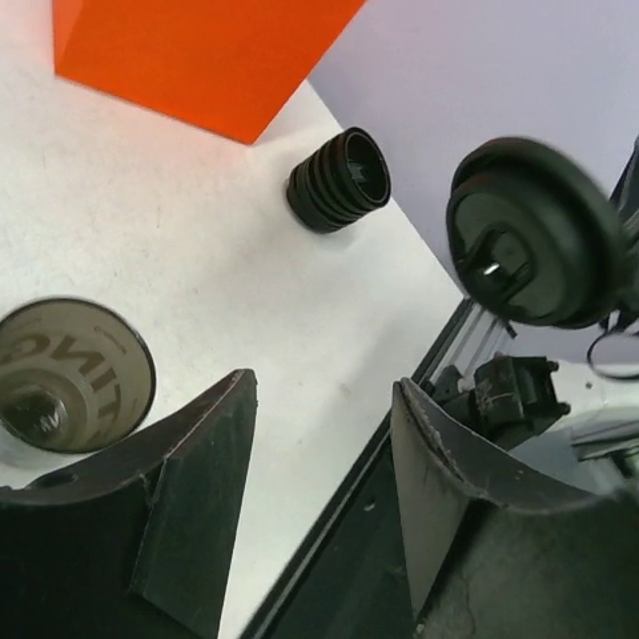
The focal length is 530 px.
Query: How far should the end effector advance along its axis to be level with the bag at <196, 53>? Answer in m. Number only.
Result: 0.409
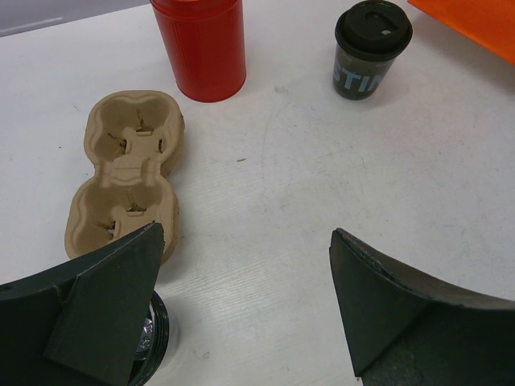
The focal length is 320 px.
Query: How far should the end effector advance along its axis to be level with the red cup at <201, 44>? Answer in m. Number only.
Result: 0.286
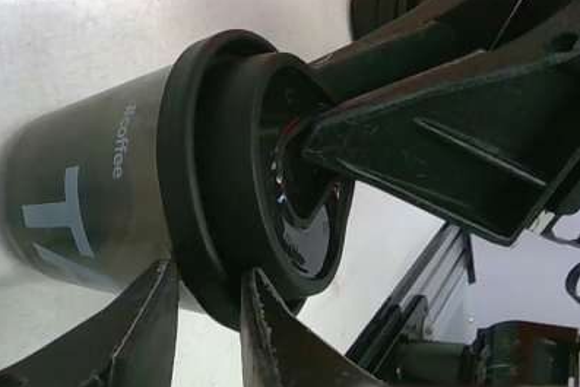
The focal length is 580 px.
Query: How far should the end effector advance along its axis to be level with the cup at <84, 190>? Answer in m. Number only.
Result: 0.027
